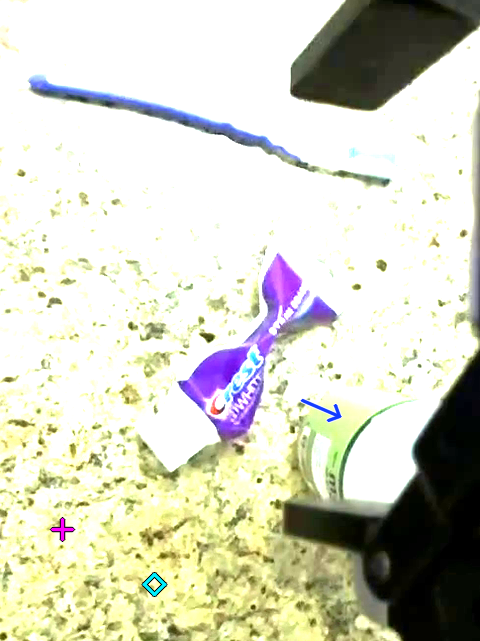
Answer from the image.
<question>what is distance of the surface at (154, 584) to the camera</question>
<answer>379 mm</answer>
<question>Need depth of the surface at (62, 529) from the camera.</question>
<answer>373 mm</answer>
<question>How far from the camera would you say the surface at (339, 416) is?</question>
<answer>324 mm</answer>
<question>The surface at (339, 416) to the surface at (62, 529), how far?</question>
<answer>162 mm</answer>
